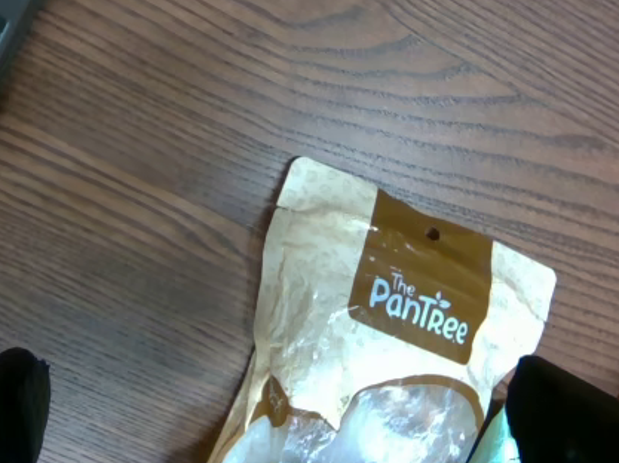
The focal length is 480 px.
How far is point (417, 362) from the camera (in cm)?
21.7
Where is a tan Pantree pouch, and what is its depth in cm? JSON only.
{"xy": [404, 303], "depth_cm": 21.4}
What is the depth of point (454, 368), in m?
0.222
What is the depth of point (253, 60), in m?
0.230
